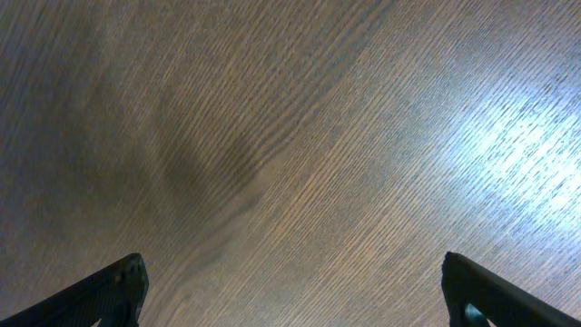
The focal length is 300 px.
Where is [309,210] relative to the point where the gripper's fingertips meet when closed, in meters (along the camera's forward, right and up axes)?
(0.107, 0.015, 0.002)

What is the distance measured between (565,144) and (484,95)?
5.9cm

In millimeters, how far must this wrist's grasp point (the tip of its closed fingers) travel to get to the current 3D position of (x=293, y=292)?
135

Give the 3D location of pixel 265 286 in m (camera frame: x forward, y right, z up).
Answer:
(0.217, -0.016, -0.092)

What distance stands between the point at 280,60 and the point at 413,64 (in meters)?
0.081

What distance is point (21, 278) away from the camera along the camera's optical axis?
0.766ft

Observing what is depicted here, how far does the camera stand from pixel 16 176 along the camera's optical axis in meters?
0.215

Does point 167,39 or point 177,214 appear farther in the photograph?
point 177,214

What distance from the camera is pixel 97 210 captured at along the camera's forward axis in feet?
0.707

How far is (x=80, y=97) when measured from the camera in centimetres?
19.9

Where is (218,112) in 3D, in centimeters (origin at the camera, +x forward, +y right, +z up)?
(19.3, -4.6, 3.3)

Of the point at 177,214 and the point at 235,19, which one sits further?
the point at 177,214

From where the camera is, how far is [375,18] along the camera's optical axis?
174 millimetres

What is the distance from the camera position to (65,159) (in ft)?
0.687

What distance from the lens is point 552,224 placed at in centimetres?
19.0

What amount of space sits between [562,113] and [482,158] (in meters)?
0.051

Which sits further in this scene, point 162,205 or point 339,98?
point 162,205

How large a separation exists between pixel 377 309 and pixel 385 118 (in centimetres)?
13.7

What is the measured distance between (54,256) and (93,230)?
0.043 meters

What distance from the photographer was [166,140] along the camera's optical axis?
0.657 ft

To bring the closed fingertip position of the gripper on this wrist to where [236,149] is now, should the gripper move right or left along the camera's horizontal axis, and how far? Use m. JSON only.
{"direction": "left", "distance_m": 0.034}

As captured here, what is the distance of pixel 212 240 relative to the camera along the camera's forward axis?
0.698 feet

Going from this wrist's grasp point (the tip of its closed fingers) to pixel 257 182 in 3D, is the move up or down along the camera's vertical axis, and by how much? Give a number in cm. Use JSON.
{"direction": "up", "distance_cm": 2.1}

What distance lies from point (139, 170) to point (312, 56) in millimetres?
141

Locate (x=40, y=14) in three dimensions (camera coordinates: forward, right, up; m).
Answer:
(0.190, -0.161, 0.096)
